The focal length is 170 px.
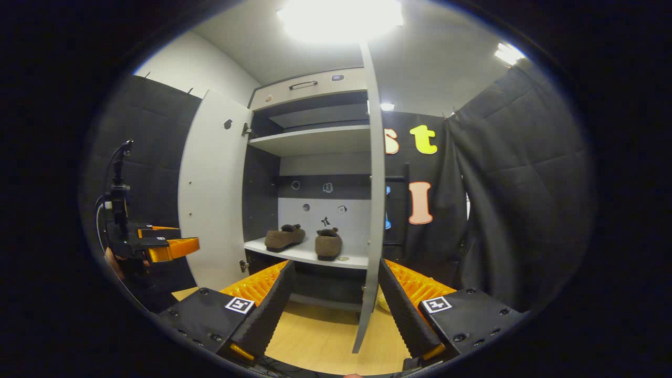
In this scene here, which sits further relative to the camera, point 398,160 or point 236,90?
point 236,90

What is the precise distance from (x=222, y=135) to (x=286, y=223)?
0.570m

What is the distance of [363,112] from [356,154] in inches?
8.96

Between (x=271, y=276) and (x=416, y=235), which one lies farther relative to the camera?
(x=416, y=235)

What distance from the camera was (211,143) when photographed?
0.407m

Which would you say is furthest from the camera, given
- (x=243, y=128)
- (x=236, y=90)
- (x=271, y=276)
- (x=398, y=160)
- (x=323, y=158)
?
(x=236, y=90)

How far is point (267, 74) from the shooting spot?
72.52 inches

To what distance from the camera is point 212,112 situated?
1.235 ft

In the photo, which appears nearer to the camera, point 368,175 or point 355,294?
point 355,294

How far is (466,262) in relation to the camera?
2.379 feet

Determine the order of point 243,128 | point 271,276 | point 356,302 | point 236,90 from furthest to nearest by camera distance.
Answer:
point 236,90 > point 243,128 > point 356,302 > point 271,276

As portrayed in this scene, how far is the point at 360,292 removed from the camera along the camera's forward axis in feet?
1.729

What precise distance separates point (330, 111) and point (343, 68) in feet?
0.752

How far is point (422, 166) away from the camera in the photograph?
1012 millimetres

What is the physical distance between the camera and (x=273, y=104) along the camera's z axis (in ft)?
1.820

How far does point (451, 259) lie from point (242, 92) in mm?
3201

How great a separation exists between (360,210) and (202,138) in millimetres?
704

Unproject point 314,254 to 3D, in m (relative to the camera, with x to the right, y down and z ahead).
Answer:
(-0.074, 0.230, 0.514)

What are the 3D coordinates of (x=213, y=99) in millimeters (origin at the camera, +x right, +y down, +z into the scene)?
(-412, -356, 360)

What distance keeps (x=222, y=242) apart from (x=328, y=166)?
0.593 meters

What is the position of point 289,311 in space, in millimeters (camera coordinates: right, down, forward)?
(-191, 542, 500)

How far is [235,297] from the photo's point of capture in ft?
0.217

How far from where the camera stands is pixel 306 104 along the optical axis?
1.883 feet
